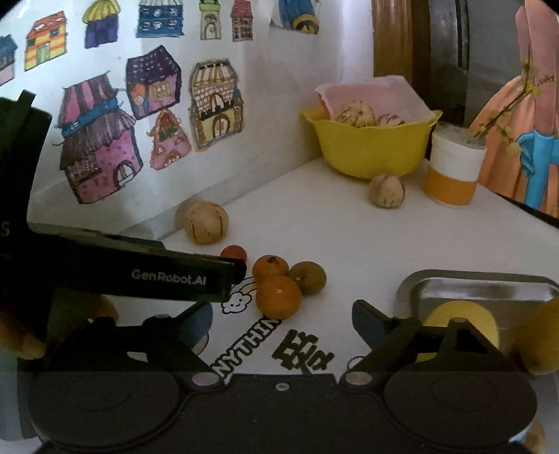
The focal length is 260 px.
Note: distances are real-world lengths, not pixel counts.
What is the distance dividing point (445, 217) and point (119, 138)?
37.3 cm

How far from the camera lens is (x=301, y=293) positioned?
197 mm

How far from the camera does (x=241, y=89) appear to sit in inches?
10.91

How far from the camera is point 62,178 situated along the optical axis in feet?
0.526

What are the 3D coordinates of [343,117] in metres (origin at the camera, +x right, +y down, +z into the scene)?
(0.076, -0.155, 0.295)

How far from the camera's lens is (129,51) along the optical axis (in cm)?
15.1

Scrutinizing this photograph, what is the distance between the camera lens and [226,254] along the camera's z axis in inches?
8.81

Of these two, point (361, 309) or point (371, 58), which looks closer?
point (361, 309)

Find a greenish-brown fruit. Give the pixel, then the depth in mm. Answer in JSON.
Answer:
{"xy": [308, 278], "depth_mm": 193}

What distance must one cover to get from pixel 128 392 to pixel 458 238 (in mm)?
319

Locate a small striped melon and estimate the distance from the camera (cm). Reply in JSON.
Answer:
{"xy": [387, 191], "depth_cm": 29.1}

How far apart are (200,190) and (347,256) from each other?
0.177 m

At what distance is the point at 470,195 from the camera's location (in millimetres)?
292

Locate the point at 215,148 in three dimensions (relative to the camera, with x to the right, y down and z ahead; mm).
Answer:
(-77, -106, 279)

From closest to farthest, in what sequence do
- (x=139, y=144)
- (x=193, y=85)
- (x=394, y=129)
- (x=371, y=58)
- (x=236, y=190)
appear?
(x=139, y=144)
(x=193, y=85)
(x=394, y=129)
(x=236, y=190)
(x=371, y=58)

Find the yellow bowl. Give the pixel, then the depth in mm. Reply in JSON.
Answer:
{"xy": [370, 154], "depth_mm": 314}

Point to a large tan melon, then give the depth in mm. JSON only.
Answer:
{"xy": [206, 224], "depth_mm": 248}

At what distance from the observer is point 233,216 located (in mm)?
307

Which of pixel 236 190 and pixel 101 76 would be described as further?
pixel 236 190

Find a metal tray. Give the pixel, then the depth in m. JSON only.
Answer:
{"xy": [479, 283], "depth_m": 0.180}

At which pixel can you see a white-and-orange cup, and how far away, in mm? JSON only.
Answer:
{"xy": [452, 175], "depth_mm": 281}

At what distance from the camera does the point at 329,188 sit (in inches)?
13.99

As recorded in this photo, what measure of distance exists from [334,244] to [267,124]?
19.7cm
